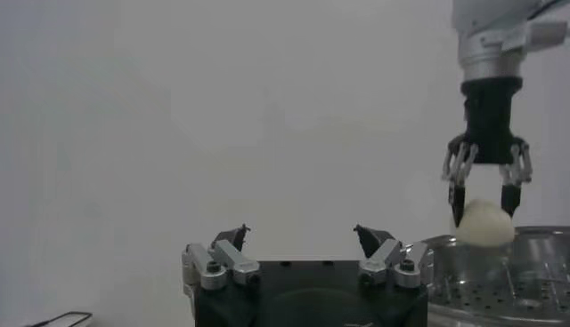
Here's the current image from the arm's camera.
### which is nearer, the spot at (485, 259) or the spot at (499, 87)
The spot at (499, 87)

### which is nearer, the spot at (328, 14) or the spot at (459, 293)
The spot at (459, 293)

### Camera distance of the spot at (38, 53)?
Roughly 530 mm

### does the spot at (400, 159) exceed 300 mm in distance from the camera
Yes

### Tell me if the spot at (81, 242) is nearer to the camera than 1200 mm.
Yes

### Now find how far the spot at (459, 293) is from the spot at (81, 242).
Roughly 676 mm

